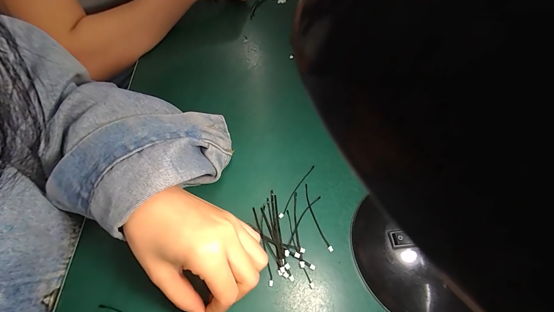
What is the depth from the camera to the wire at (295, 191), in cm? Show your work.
Opposite edges: (312, 165), (281, 214)
Physical size parallel to the image plane ≈ 6.2 cm
Size in the image = √((312 - 281)² + (214 - 165)²) = 58 px
Focal length ≈ 250 px
Depth = focal length × physical size / size in the image = 250 × 6.2 / 58 = 26.7 cm
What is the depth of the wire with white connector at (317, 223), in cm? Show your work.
Opposite edges: (305, 184), (332, 251)
Physical size parallel to the image plane ≈ 7.3 cm
Size in the image = √((332 - 305)² + (251 - 184)²) = 72 px
Depth = focal length × physical size / size in the image = 250 × 7.3 / 72 = 25.3 cm
